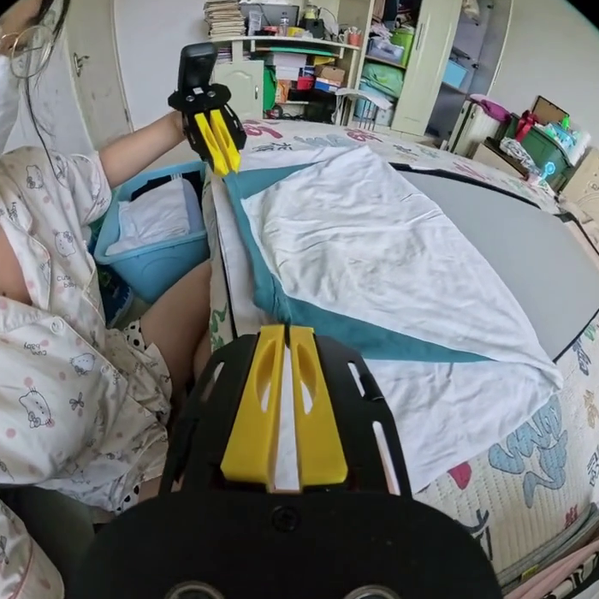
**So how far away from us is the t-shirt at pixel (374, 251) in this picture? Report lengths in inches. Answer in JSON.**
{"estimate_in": 13.7}

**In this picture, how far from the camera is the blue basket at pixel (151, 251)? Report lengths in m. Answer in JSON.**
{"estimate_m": 0.696}

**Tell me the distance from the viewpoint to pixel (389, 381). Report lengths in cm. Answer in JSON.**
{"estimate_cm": 24.0}

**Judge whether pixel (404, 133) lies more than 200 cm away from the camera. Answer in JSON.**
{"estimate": true}

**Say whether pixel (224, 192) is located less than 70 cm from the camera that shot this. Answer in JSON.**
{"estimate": true}

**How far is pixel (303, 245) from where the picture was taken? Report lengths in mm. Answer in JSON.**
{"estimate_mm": 337}

